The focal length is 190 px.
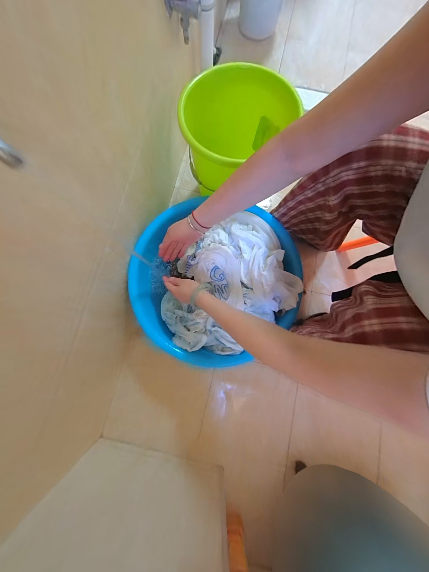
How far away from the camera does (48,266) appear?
0.943 ft

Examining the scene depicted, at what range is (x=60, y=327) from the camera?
0.37m

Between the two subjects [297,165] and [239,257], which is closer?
[297,165]

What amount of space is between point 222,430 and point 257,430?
0.12 m

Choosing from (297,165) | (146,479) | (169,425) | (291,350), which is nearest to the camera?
(291,350)

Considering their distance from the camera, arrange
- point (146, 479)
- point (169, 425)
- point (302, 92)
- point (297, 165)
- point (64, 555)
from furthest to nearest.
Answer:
1. point (302, 92)
2. point (169, 425)
3. point (146, 479)
4. point (64, 555)
5. point (297, 165)

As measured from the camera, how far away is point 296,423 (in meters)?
0.68

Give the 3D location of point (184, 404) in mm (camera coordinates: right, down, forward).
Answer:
(-103, 411, 646)

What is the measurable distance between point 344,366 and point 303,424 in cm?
64.7

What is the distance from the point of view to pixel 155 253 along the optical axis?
1.973 ft

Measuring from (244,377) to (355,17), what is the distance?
1.75 meters

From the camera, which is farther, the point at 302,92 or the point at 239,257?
the point at 302,92

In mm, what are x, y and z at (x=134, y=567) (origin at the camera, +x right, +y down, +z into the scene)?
(-145, 510, 337)

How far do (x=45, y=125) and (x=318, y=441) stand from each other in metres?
1.05

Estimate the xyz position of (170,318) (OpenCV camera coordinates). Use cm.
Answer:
(-13.3, 10.0, 56.9)

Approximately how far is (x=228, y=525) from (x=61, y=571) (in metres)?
0.43

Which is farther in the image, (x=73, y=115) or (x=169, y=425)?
(x=169, y=425)

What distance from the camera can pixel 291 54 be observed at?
0.85 metres

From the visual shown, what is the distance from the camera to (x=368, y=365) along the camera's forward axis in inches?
7.92

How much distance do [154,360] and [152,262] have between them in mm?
376

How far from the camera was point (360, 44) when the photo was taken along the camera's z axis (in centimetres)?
87.5

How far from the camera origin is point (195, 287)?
430 mm

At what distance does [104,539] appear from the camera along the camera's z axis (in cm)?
38.2
